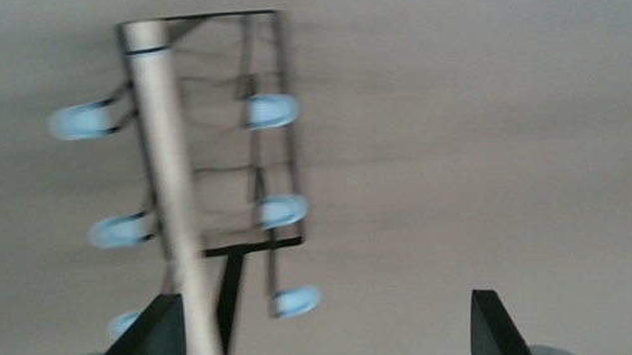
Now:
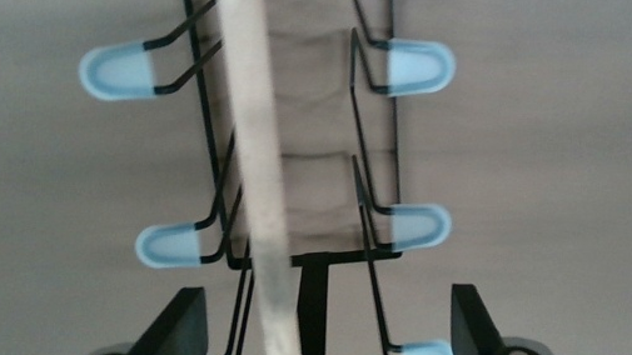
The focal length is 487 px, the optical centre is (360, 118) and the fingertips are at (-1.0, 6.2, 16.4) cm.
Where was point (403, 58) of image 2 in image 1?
[263, 105]
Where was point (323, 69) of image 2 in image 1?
[233, 104]
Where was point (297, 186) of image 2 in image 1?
[219, 193]
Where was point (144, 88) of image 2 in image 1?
[96, 130]
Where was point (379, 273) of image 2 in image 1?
[281, 255]
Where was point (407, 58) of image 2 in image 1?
[266, 105]
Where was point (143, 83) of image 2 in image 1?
[95, 127]
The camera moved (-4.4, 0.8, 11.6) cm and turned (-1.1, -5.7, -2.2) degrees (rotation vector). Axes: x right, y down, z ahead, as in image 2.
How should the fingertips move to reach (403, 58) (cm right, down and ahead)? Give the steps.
Match in image 1: (263, 105)
Lens distortion: small
With the camera's turn undone = (263, 105) rotated by (1.1, 5.7, 2.2) degrees = (313, 93)
Parallax in x = 313 − 403 = -90 px
Pixels from centre = 313 − 360 = -47 px
Depth = (focal length × move right − pixels from centre × move ahead) ÷ parallax = (487 × (-4.4) − (-47) × 11.6) ÷ (-90) = (-2142.8 − (-545.2)) ÷ (-90) = -1597.6 ÷ (-90) = 17.8 cm
Right of the camera = (x − centre x) × depth ÷ focal length = (403 − 360) × 17.8 ÷ 487 = 1.6 cm
Down from the camera = (y − centre y) × depth ÷ focal length = (58 − 118) × 17.8 ÷ 487 = -2.2 cm
From the fingertips = (right, down, depth) − fingertips = (1.6, -2.2, 17.8) − (-1.0, 6.2, 16.4) = (2.6, -8.4, 1.4) cm
Between the fingers? no
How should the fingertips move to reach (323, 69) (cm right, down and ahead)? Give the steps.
Match in image 1: (233, 104)
Lens distortion: small
With the camera's turn undone = (233, 104) rotated by (1.1, 5.7, 2.2) degrees = (284, 91)
Parallax in x = 284 − 323 = -39 px
Pixels from centre = 284 − 360 = -76 px
Depth = (focal length × move right − pixels from centre × move ahead) ÷ parallax = (487 × (-4.4) − (-76) × 11.6) ÷ (-39) = (-2142.8 − (-881.6)) ÷ (-39) = -1261.2 ÷ (-39) = 32.3 cm
Right of the camera = (x − centre x) × depth ÷ focal length = (323 − 360) × 32.3 ÷ 487 = -2.5 cm
Down from the camera = (y − centre y) × depth ÷ focal length = (69 − 118) × 32.3 ÷ 487 = -3.2 cm
From the fingertips = (right, down, depth) − fingertips = (-2.5, -3.2, 32.3) − (-1.0, 6.2, 16.4) = (-1.5, -9.4, 15.9) cm
Between the fingers? no
